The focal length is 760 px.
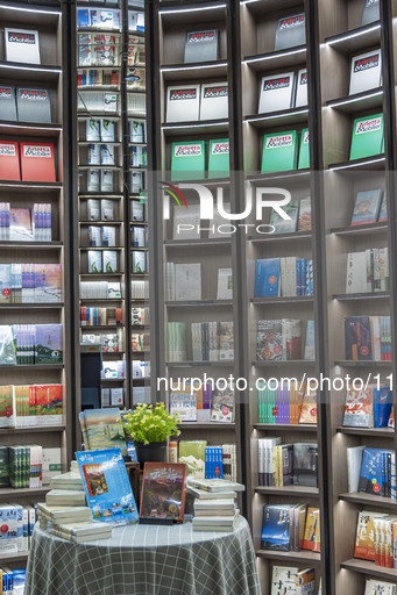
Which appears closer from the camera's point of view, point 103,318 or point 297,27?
point 297,27

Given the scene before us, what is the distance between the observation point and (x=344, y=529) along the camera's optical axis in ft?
14.2

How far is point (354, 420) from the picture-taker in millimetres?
4354

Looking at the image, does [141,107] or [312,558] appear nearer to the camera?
[312,558]

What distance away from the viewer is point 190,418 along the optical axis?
4690 millimetres

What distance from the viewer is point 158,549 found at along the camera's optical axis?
284 centimetres

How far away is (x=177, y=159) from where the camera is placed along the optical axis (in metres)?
4.77

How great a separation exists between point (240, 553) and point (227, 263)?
2.03 meters

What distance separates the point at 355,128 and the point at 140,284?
2.45m

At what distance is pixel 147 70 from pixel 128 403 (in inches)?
103

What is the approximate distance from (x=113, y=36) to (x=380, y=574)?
11.5ft

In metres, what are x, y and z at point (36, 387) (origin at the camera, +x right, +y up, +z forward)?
(-1.00, -0.56, 4.64)

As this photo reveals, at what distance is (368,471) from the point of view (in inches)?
172

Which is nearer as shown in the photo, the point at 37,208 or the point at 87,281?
the point at 37,208

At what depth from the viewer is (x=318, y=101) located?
4.36 metres

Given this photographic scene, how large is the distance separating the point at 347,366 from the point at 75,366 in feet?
5.27

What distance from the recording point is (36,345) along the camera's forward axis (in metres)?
4.63

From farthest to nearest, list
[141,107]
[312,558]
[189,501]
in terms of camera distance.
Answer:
[141,107] → [312,558] → [189,501]

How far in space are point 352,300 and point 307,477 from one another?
109cm

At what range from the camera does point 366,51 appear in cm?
450

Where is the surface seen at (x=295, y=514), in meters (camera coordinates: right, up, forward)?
(0.57, -1.29, 4.57)

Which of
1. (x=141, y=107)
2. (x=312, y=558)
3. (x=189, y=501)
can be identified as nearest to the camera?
(x=189, y=501)

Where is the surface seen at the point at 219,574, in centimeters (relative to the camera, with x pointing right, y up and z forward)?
(8, -105, 290)
